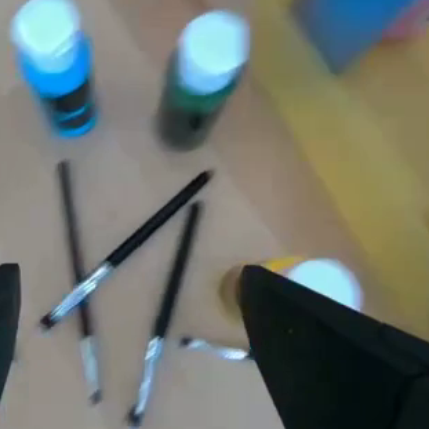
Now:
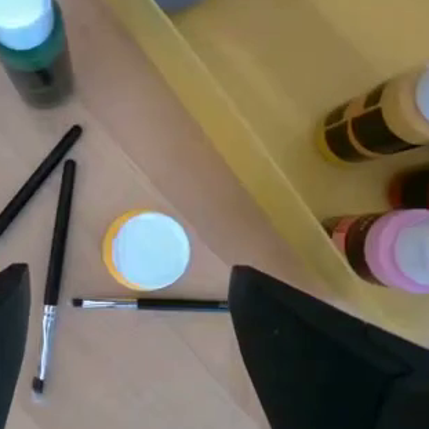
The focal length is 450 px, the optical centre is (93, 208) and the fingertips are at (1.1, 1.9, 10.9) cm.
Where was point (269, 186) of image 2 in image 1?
[392, 260]
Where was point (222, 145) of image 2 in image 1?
[351, 211]
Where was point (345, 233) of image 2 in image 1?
out of view
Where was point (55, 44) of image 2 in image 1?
[226, 95]
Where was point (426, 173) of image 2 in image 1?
out of view
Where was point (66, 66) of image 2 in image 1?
[218, 116]
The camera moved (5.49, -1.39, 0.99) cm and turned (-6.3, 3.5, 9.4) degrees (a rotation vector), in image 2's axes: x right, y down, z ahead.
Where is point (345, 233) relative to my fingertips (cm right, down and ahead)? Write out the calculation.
In image 1: out of view, so can't triangulate
Depth ≈ 20.7 cm
Right of the camera = (x − centre x) × depth / focal length = (345 − 93) × 20.7 / 450 = 11.6 cm
Down from the camera = (y − centre y) × depth / focal length = (233 − 208) × 20.7 / 450 = 1.1 cm
From the fingertips = (right, down, depth) − fingertips = (11.6, 1.1, 20.7) − (1.1, 1.9, 10.9) = (10.5, -0.8, 9.8) cm
If I closed now, would that point be between the fingertips? no
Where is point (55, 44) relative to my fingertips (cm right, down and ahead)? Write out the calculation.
In image 1: (226, 95)
Lens distortion: small
Corrected for the turn = (226, 95) rotated by (6.3, -3.5, -9.4) degrees = (176, 24)
Parallax in x = 176 − 55 = 121 px
Pixels from centre = 176 − 93 = 83 px
Depth = (focal length × move right − pixels from centre × move ahead) / parallax = (450 × 5.49 − 83 × 0.99) / 121 = (2470.5 − 82.17) / 121 = 2388.33 / 121 = 19.7 cm
Right of the camera = (x − centre x) × depth / focal length = (55 − 93) × 19.7 / 450 = -1.7 cm
Down from the camera = (y − centre y) × depth / focal length = (44 − 208) × 19.7 / 450 = -7.2 cm
From the fingertips = (right, down, depth) − fingertips = (-1.7, -7.2, 19.7) − (1.1, 1.9, 10.9) = (-2.8, -9.1, 8.8) cm
If I closed now, would that point be between the fingertips? no
